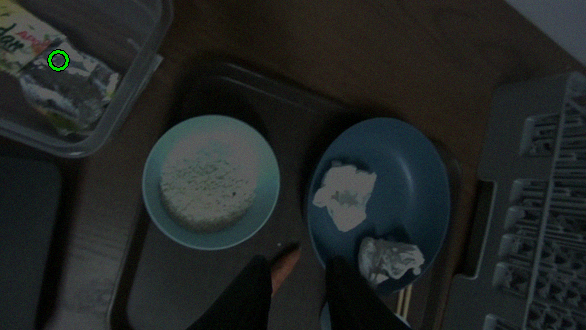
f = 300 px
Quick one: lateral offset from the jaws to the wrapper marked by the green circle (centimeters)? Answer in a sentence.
The left-right offset of the wrapper marked by the green circle with respect to the end effector is 19.9 cm to the left.
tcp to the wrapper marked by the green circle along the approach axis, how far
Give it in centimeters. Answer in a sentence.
Moving straight along its axis, the tool tip reaches the level of the wrapper marked by the green circle after 19.1 cm.
